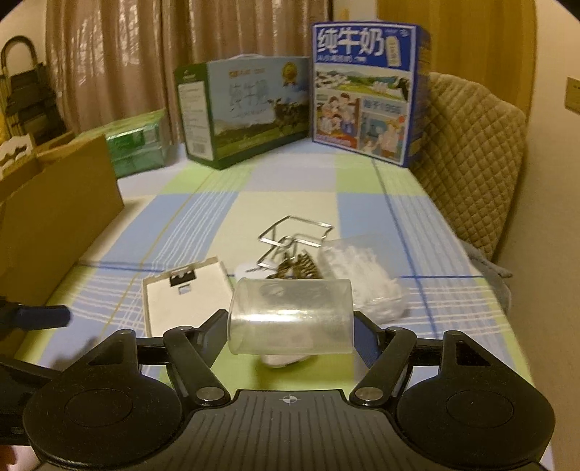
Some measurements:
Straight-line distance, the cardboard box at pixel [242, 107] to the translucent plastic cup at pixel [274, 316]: 43.6 cm.
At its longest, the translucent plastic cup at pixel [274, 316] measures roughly 6.2 cm.
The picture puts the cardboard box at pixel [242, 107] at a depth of 44.2 cm.
